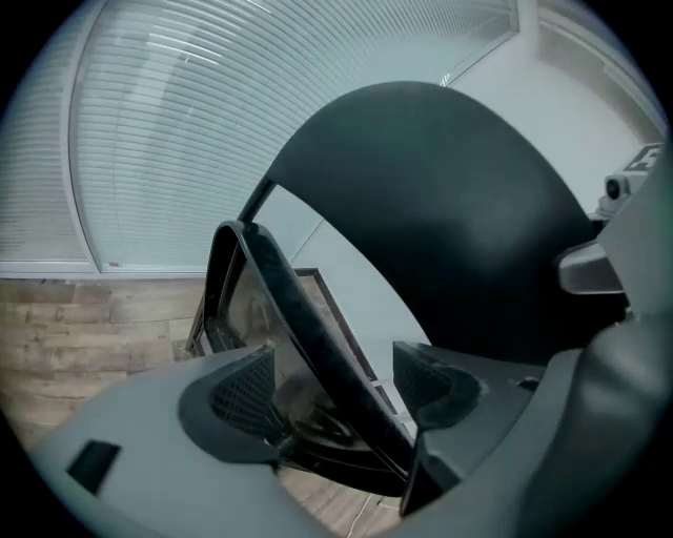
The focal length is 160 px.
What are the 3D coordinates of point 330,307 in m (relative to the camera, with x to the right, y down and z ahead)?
(-0.056, 0.325, 1.267)

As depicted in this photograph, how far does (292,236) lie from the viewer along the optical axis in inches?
36.01

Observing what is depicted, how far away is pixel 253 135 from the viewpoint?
0.39 metres

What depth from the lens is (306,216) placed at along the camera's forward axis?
2.752 ft

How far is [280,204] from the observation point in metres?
0.69

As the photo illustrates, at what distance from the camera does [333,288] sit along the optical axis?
1232 mm

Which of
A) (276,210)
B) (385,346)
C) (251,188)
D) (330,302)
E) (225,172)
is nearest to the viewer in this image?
(225,172)

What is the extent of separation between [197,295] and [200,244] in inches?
12.53

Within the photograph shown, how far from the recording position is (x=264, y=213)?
0.68m

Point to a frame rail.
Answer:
(305, 326)

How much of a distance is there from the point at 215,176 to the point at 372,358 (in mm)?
1282

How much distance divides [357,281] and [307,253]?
1.320ft

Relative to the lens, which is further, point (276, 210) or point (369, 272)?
point (369, 272)

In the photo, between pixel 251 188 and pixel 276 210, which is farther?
pixel 276 210

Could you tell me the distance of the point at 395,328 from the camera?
0.85 meters

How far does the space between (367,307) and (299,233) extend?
0.63 metres

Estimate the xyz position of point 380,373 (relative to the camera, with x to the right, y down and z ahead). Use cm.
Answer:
(28.7, 71.8, 93.7)

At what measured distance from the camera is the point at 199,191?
43.5 cm
